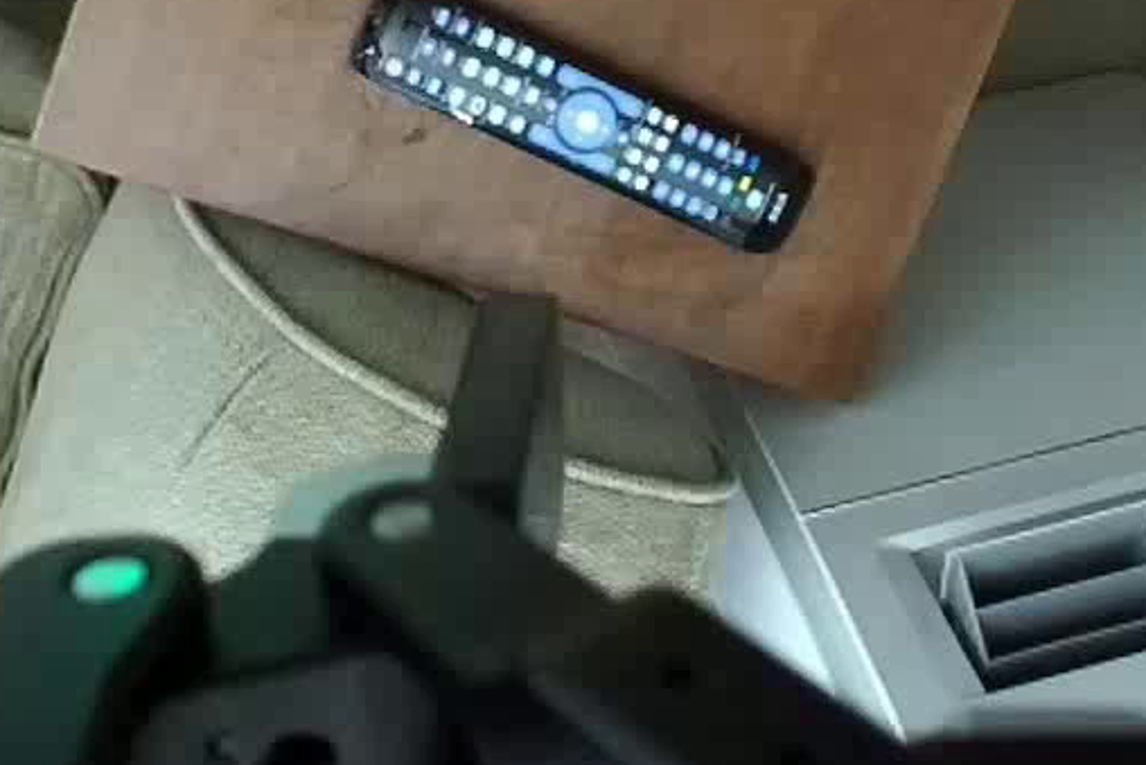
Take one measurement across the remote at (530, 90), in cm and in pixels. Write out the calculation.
Physical size ≈ 21.2 cm
Opposite edges: (369, 19), (799, 211)
Size in the image = √((799 - 369)² + (211 - 19)²) = 471 px
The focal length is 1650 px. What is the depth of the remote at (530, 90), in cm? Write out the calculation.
Depth = focal length × physical size / size in the image = 1650 × 21.2 / 471 = 74.3 cm
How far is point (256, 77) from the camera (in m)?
0.726
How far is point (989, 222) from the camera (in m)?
0.932
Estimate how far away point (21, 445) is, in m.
0.865
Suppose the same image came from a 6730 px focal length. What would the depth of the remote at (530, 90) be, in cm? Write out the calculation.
Depth = focal length × physical size / size in the image = 6730 × 21.2 / 471 = 302.9 cm
